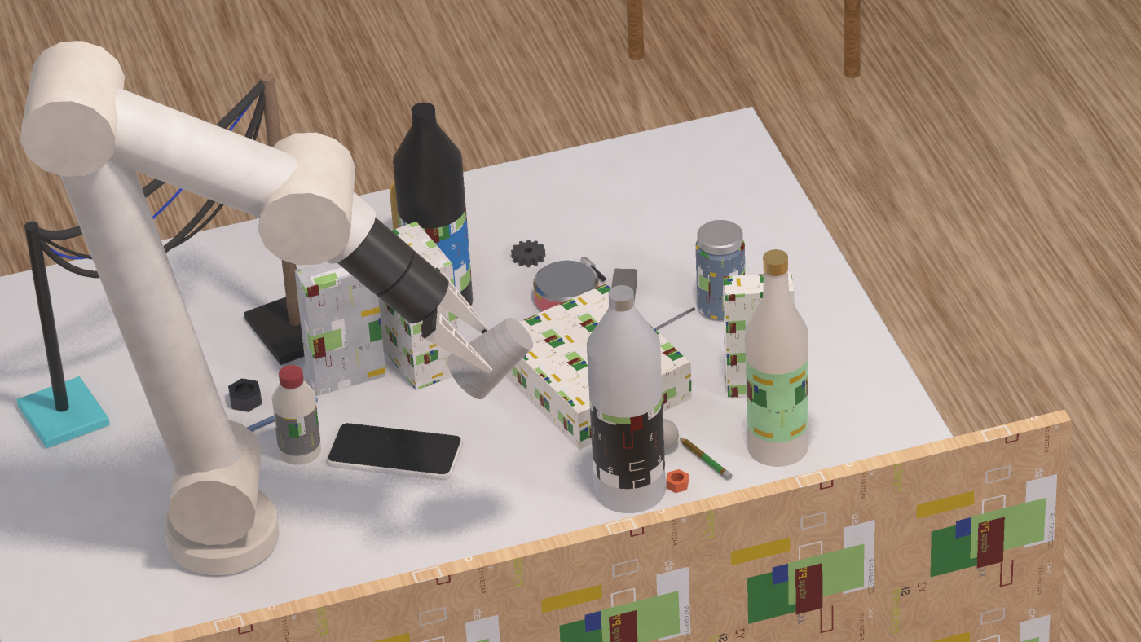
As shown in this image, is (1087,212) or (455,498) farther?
(1087,212)

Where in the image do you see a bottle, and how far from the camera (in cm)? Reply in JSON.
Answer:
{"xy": [296, 418], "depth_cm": 470.4}

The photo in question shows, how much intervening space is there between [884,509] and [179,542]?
87.4 cm

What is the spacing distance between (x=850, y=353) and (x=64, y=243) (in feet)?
6.22

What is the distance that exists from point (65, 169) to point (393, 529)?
0.69 m

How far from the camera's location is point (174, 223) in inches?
250.32

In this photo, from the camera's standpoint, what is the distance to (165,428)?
14.756 feet

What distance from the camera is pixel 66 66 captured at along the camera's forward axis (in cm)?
421.4

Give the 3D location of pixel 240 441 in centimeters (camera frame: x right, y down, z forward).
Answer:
(-39.6, 14.5, 458.7)

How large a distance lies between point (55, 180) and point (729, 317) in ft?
6.73

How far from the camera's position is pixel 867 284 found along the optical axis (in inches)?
242.25

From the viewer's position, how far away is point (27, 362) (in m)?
4.93

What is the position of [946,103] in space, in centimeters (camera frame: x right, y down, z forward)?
(64.3, -37.1, 652.1)

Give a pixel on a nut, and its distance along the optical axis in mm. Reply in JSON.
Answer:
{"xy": [244, 394], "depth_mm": 4860}

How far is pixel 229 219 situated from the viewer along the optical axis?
6.36 metres

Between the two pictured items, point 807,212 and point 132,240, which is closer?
point 132,240

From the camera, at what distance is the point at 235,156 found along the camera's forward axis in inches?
168.30

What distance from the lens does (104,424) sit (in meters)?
4.82

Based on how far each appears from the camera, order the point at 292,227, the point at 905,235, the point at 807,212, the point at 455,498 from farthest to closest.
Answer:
the point at 905,235 > the point at 807,212 > the point at 455,498 > the point at 292,227
